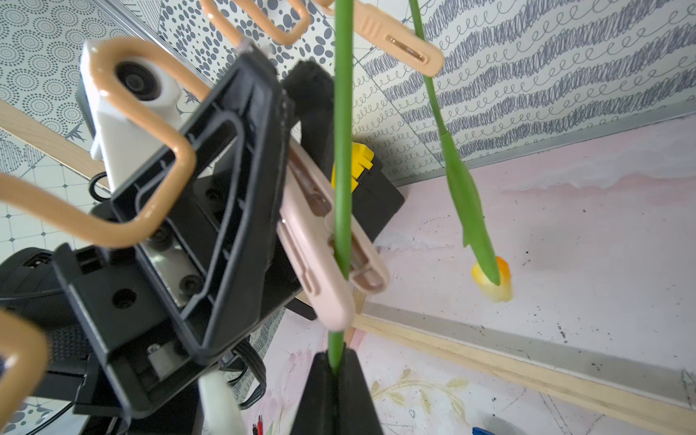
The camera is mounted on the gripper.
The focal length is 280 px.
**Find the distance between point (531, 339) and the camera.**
0.319 metres

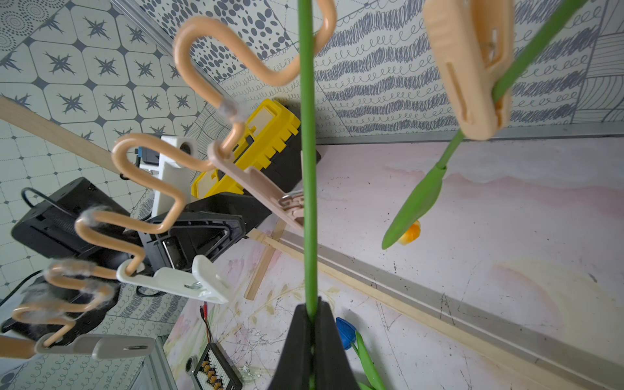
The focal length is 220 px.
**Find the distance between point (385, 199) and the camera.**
0.453 metres

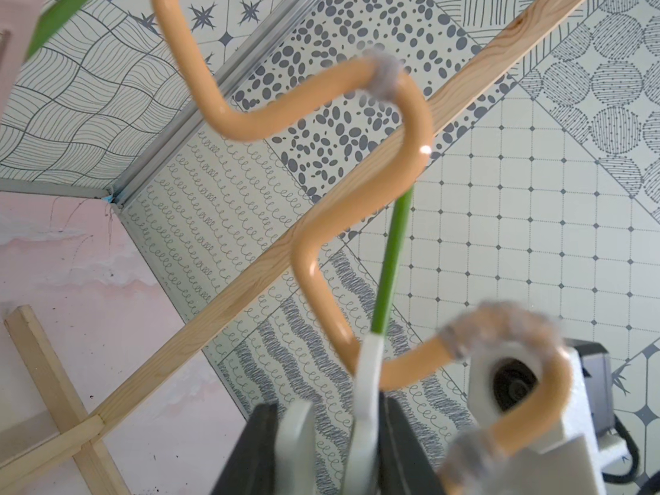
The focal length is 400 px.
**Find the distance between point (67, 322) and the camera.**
0.463 metres

